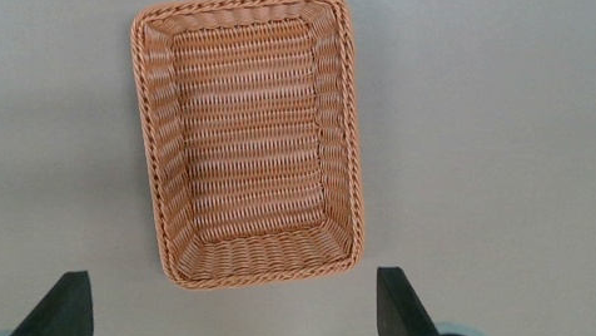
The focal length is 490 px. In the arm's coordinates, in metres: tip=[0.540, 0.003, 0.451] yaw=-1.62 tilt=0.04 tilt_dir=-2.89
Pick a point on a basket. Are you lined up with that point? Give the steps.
Basket: at (246, 89)
Spot straight below the gripper: (251, 95)
Gap right in the picture ≈ -0.006 m
Gap up in the picture ≈ 0.008 m
Picture right, in the arm's axes = (cos(yaw), sin(yaw)) = (cos(-1.62), sin(-1.62)) = (-0.049, -0.999)
Picture up, in the arm's axes = (-sin(yaw), cos(yaw)) = (0.999, -0.049)
Move = gap right * picture right + gap up * picture up = -0.006 * (-0.049, -0.999) + 0.008 * (0.999, -0.049) = (0.008, 0.006) m
Goal = tip + move = (0.540, 0.003) + (0.008, 0.006) = (0.548, 0.009) m
Length of the move = sqrt(0.008^2 + 0.006^2) = 0.010 m
Lined up (within 0.02 m)? 0.010 < 0.02, so yes
